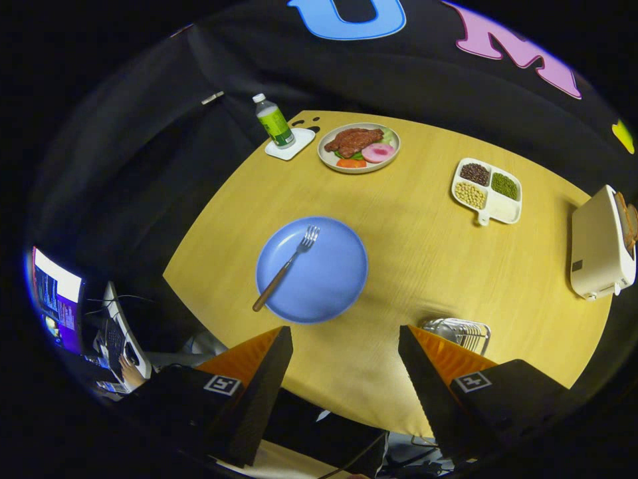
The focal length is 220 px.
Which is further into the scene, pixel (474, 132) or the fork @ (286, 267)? I'd go with pixel (474, 132).
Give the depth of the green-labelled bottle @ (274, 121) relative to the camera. Depth: 49.1 centimeters.
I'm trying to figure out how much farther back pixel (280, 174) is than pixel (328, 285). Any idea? The gap is 18.7 centimeters.
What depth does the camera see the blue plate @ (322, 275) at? It's roughly 36.0 centimeters from the lens.
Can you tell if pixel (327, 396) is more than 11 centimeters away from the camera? Yes
